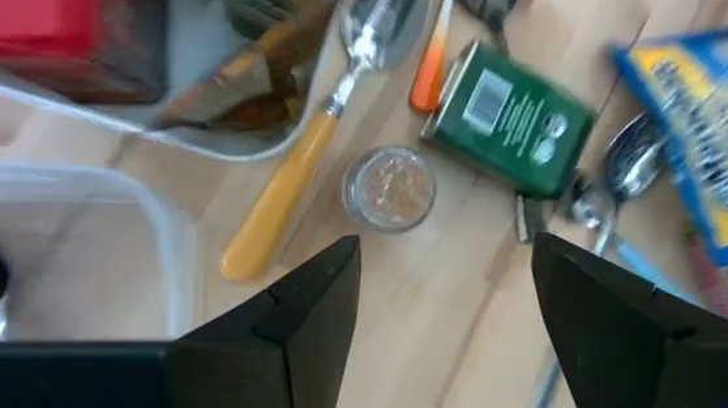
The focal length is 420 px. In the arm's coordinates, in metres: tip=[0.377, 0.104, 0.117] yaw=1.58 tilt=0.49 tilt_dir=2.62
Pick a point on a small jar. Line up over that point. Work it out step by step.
Small jar: pixel (388, 188)
Going straight down, the gripper lands at: (391, 234)
Gap right in the image ≈ -0.002 m
Gap up in the image ≈ 0.020 m
Image right, in the arm's axes = (cos(yaw), sin(yaw)) = (cos(1.58), sin(1.58)) = (-0.009, 1.000)
Image up, in the arm's axes = (-sin(yaw), cos(yaw)) = (-1.000, -0.009)
Move = gap right · image right + gap up · image up = -0.002 · (-0.009, 1.000) + 0.020 · (-1.000, -0.009) = (-0.020, -0.002) m
Goal = tip + move = (0.377, 0.104) + (-0.020, -0.002) = (0.357, 0.102) m
Distance to move = √((-0.020)² + (-0.002)²) = 0.02010 m
Lined up to begin with (within 0.02 m)? 0.02010 ≥ 0.02, so no
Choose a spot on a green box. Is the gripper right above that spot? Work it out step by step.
Green box: pixel (509, 120)
Going straight down, the gripper lands at: (391, 234)
Gap right in the image ≈ 0.071 m
Gap up in the image ≈ 0.057 m
Image right, in the arm's axes = (cos(yaw), sin(yaw)) = (cos(1.58), sin(1.58)) = (-0.009, 1.000)
Image up, in the arm's axes = (-sin(yaw), cos(yaw)) = (-1.000, -0.009)
Move = gap right · image right + gap up · image up = 0.071 · (-0.009, 1.000) + 0.057 · (-1.000, -0.009) = (-0.058, 0.070) m
Goal = tip + move = (0.377, 0.104) + (-0.058, 0.070) = (0.319, 0.174) m
Distance to move = √((-0.058)² + 0.070²) = 0.091 m
Lined up (within 0.02 m)? 0.091 ≥ 0.02, so no
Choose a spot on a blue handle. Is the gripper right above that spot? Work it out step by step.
Blue handle: pixel (634, 258)
Going straight down, the gripper lands at: (391, 234)
Gap right in the image ≈ 0.172 m
Gap up in the image ≈ -0.023 m
Image right, in the arm's axes = (cos(yaw), sin(yaw)) = (cos(1.58), sin(1.58)) = (-0.009, 1.000)
Image up, in the arm's axes = (-sin(yaw), cos(yaw)) = (-1.000, -0.009)
Move = gap right · image right + gap up · image up = 0.172 · (-0.009, 1.000) + (-0.023) · (-1.000, -0.009) = (0.021, 0.172) m
Goal = tip + move = (0.377, 0.104) + (0.021, 0.172) = (0.398, 0.276) m
Distance to move = √(0.021² + 0.172²) = 0.173 m
Lined up (within 0.02 m)? 0.173 ≥ 0.02, so no
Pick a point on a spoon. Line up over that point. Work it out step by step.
Spoon: pixel (385, 17)
Going straight down, the gripper lands at: (391, 234)
Gap right in the image ≈ 0.005 m
Gap up in the image ≈ 0.112 m
Image right, in the arm's axes = (cos(yaw), sin(yaw)) = (cos(1.58), sin(1.58)) = (-0.009, 1.000)
Image up, in the arm's axes = (-sin(yaw), cos(yaw)) = (-1.000, -0.009)
Move = gap right · image right + gap up · image up = 0.005 · (-0.009, 1.000) + 0.112 · (-1.000, -0.009) = (-0.112, 0.004) m
Goal = tip + move = (0.377, 0.104) + (-0.112, 0.004) = (0.265, 0.108) m
Distance to move = √((-0.112)² + 0.004²) = 0.112 m
Lined up to begin with (within 0.02 m)? 0.112 ≥ 0.02, so no
